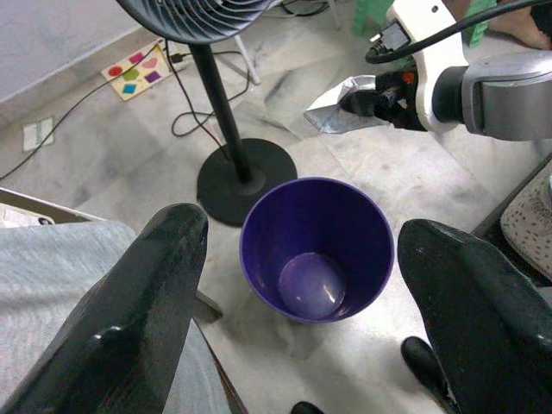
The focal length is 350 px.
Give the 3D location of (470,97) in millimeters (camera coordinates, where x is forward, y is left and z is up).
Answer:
(266, -144, 84)

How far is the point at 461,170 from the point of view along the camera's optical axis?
992 mm

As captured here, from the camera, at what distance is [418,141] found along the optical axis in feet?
3.402

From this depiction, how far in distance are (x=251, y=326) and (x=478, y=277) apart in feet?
2.723

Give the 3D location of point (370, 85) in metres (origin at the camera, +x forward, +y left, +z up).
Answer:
(0.346, -0.088, 0.121)

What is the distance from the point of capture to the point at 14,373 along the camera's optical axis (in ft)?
0.477

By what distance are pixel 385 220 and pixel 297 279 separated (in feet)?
1.057

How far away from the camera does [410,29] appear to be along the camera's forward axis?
27.5cm

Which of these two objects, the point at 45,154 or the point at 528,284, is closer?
the point at 528,284

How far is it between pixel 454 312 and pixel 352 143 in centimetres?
100.1

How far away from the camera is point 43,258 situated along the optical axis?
0.659 ft

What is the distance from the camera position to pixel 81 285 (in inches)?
7.64

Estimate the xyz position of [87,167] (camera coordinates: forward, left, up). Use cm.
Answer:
(104.9, 58.2, 12.1)

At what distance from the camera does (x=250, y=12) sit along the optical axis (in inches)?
18.50

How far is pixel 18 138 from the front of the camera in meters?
1.110

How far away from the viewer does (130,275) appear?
65 mm

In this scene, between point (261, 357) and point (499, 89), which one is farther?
point (261, 357)

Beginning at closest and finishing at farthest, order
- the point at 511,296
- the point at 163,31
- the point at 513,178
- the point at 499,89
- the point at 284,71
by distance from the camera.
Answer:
1. the point at 511,296
2. the point at 499,89
3. the point at 163,31
4. the point at 513,178
5. the point at 284,71

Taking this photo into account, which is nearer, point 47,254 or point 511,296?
point 511,296

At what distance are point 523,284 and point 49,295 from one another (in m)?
0.189

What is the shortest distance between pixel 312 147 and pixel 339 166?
0.098 m

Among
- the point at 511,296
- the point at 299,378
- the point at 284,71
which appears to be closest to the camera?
the point at 511,296

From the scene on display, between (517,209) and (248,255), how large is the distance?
1.710ft
